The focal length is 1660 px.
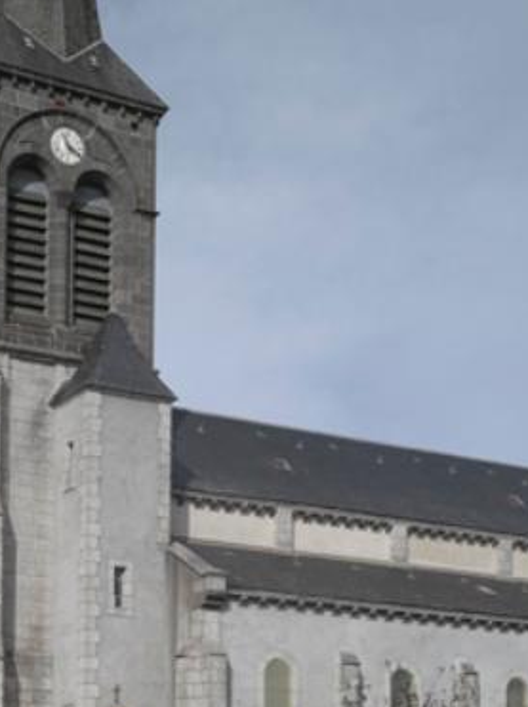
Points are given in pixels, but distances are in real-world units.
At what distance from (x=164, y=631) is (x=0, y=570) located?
4329 mm

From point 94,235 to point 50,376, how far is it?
14.8ft

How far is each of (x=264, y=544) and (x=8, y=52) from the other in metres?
15.0

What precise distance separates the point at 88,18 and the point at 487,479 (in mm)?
18947

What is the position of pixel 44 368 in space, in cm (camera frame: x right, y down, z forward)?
(-571, 39, 4346)

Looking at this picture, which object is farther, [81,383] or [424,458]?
[424,458]

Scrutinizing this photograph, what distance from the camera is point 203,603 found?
40.0 metres

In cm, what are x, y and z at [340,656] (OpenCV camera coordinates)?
(192, 760, 4222)

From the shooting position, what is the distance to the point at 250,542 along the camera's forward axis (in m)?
44.7

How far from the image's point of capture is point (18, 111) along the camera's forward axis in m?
44.9

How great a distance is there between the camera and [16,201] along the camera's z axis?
44.7 meters

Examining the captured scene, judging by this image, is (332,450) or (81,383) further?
(332,450)

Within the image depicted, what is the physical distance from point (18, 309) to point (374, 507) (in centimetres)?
1157

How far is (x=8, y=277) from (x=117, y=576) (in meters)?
8.74

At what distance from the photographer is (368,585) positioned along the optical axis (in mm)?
44112

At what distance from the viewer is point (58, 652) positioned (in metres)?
41.3

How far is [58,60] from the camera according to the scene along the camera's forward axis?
151 ft

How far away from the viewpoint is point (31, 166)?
45260 mm

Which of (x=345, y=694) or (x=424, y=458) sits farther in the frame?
(x=424, y=458)

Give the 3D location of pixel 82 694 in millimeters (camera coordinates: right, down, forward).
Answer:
(-4221, 7943, 39279)

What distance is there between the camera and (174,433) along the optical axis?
4631 centimetres
